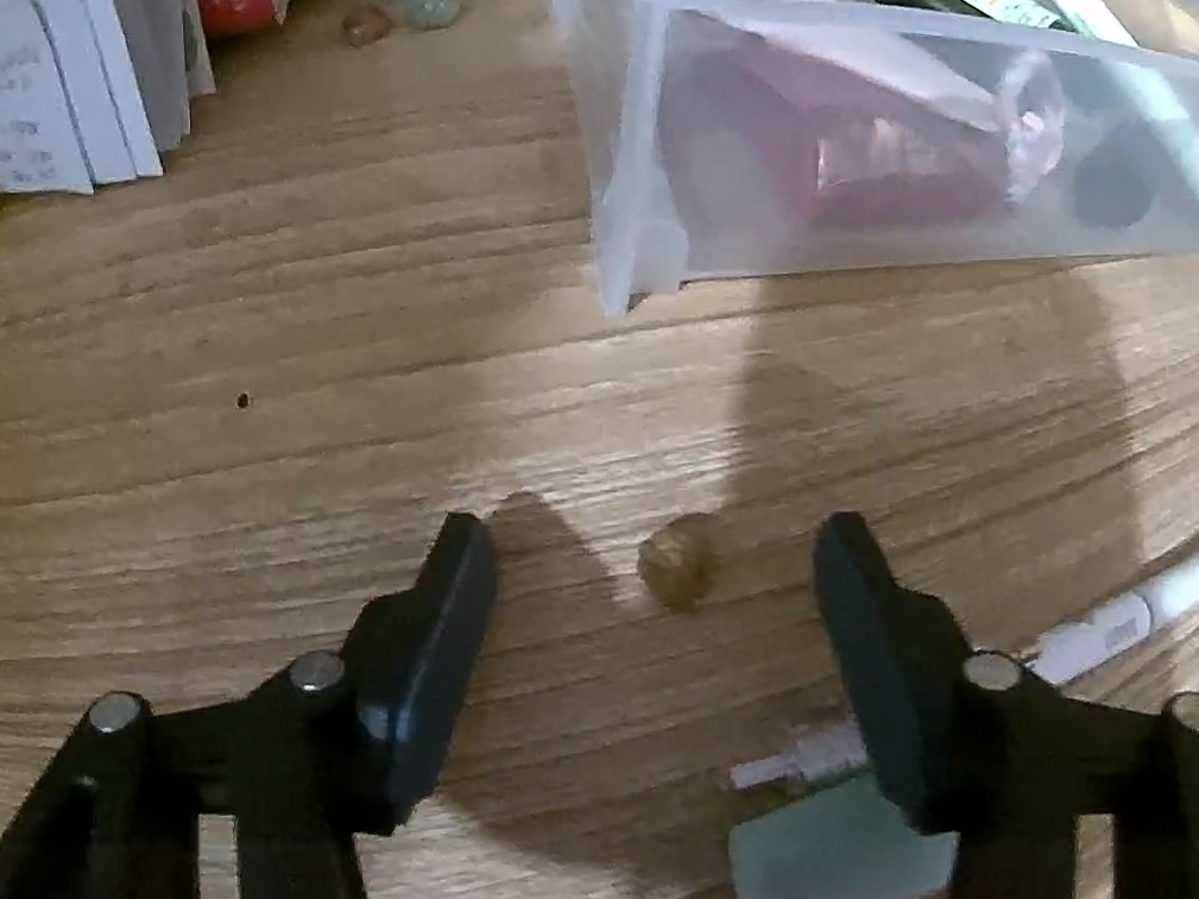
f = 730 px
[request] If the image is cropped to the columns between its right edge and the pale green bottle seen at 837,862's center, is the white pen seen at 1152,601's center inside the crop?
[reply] yes
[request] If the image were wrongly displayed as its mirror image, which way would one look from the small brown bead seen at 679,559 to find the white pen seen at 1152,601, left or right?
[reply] left
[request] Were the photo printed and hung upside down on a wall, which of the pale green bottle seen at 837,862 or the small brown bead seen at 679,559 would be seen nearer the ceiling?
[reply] the pale green bottle
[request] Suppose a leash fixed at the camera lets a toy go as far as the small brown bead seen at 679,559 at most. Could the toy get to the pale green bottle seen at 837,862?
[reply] yes
